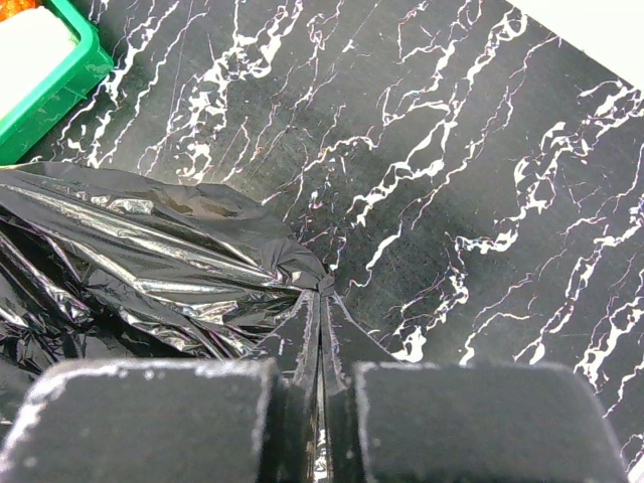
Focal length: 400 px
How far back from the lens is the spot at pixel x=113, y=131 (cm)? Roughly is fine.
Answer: 45 cm.
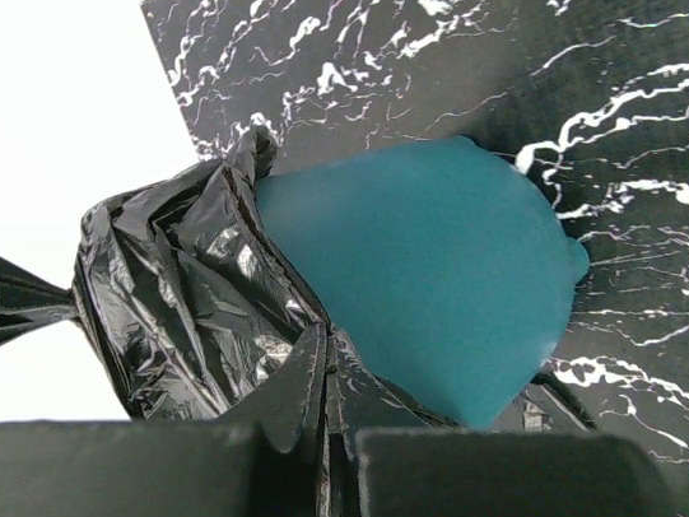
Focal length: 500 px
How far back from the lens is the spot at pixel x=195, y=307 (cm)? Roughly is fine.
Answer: 18 cm.
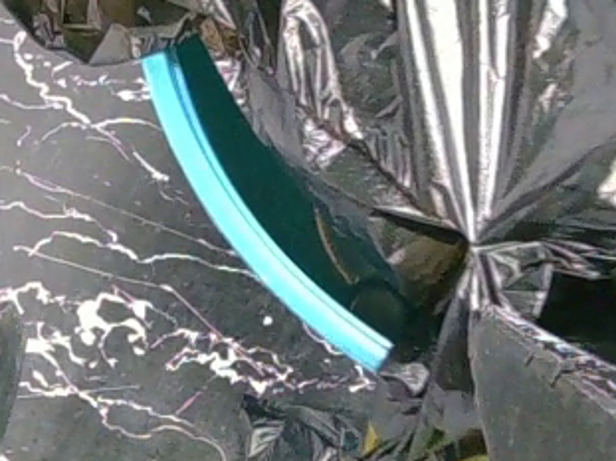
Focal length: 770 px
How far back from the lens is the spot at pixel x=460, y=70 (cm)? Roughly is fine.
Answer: 16 cm.
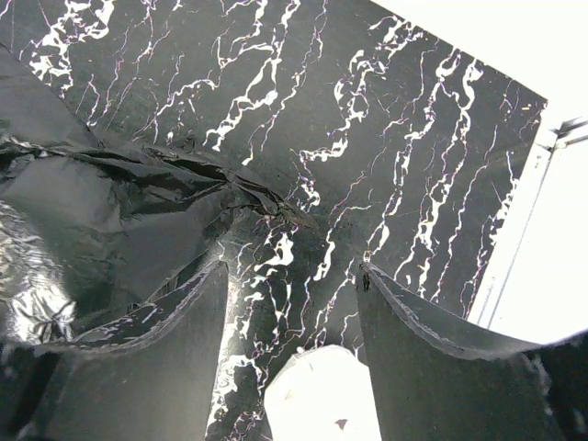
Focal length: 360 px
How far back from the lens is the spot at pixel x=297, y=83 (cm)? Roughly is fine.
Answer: 46 cm.
